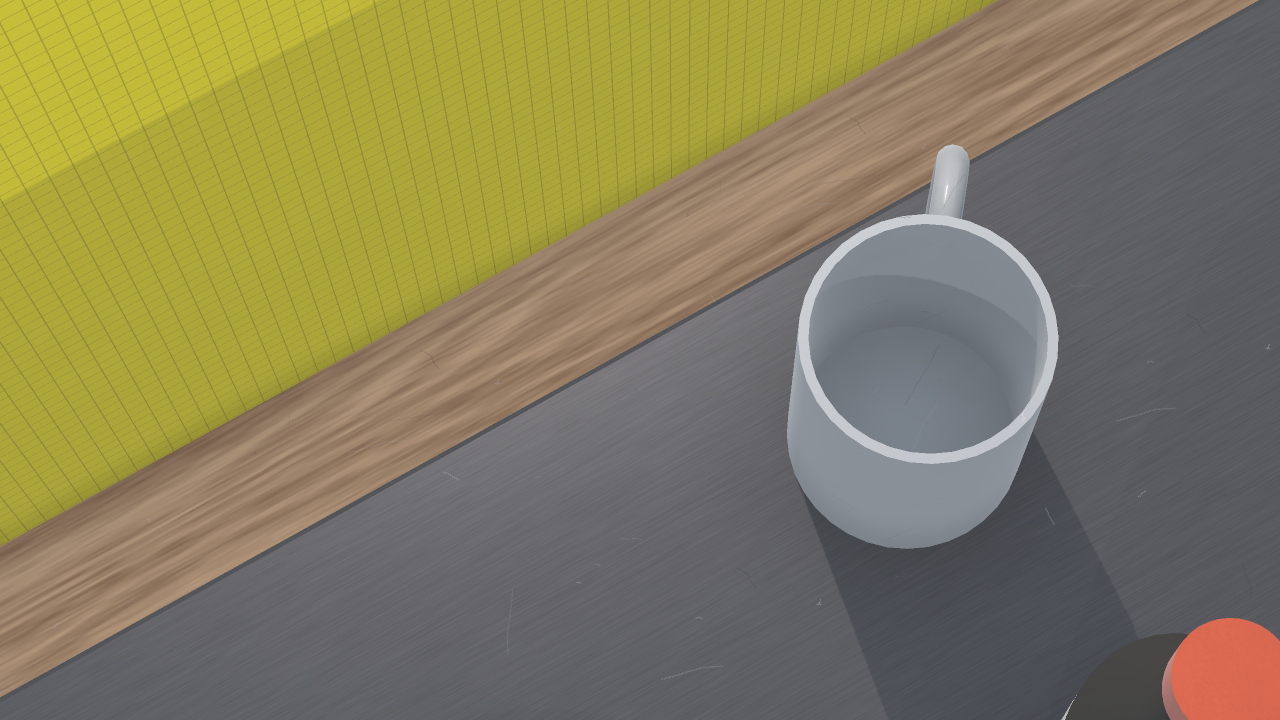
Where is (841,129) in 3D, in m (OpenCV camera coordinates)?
(0.113, -0.130, 1.942)

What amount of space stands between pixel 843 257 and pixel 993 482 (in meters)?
0.088

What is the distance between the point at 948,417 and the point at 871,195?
0.847 m

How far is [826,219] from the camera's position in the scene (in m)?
1.927

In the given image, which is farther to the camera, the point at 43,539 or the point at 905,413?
the point at 43,539

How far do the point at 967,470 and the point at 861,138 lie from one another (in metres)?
0.958

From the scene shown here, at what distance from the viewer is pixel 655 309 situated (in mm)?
1914

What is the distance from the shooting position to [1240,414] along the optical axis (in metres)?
1.095

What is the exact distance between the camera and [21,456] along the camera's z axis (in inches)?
69.62

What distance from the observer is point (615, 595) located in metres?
1.082

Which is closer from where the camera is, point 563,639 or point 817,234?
point 563,639

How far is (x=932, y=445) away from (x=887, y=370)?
0.028 metres

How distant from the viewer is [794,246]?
1923 mm

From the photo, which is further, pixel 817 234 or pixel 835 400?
pixel 817 234

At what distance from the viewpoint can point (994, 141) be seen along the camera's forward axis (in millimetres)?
1939

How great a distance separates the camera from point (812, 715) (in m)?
1.070

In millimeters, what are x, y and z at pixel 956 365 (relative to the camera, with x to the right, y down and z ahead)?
(101, 2, 1097)
